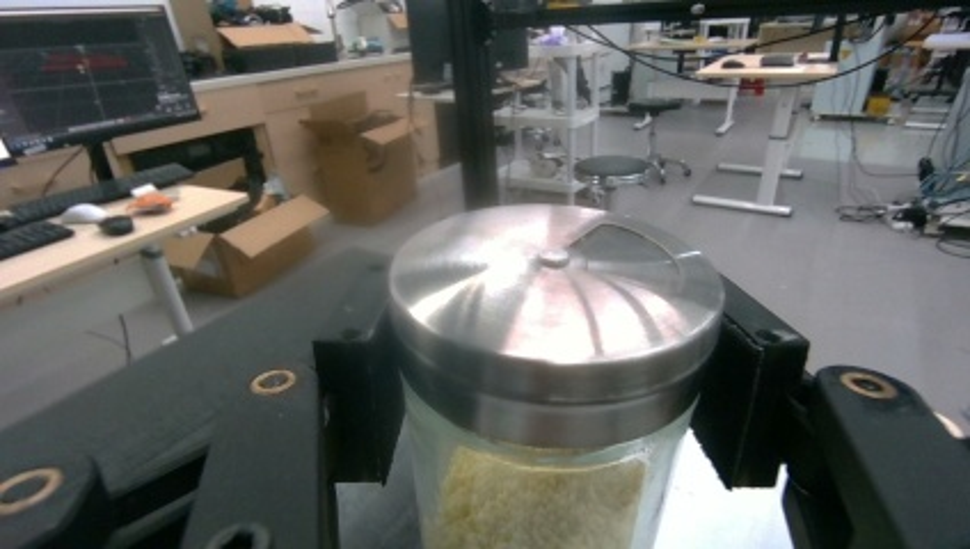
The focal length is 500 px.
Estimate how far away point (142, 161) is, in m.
2.072
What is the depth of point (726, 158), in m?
3.483
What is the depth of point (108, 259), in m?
1.053
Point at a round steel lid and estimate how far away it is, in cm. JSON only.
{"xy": [557, 303], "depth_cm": 7.2}
